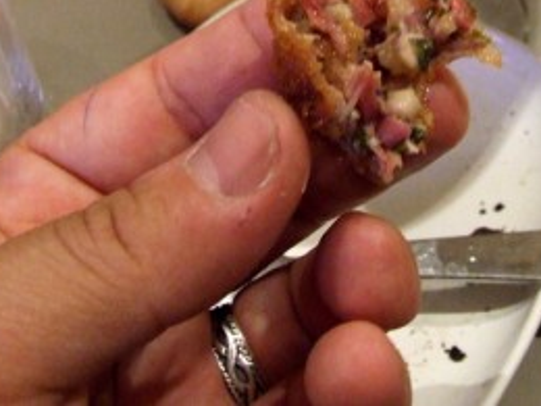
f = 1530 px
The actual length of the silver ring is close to 0.02 m.
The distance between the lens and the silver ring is 0.29 m.
